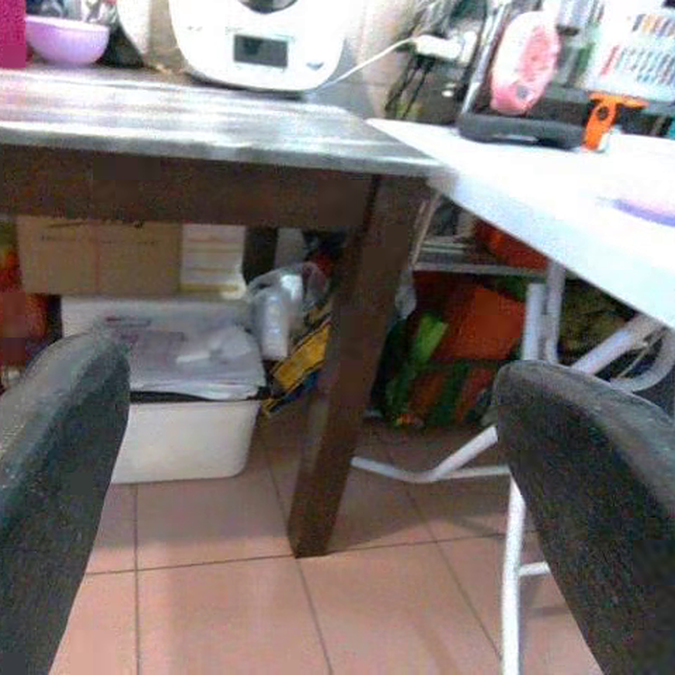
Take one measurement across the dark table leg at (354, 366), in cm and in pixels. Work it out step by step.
True size ≈ 7.3 cm
Endpoints: (326, 358), (374, 372)
Size in pixels = √((374 - 326)² + (372 - 358)²) = 50 px
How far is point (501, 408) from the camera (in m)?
0.102
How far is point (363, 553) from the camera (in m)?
1.043
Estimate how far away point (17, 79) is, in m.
0.779
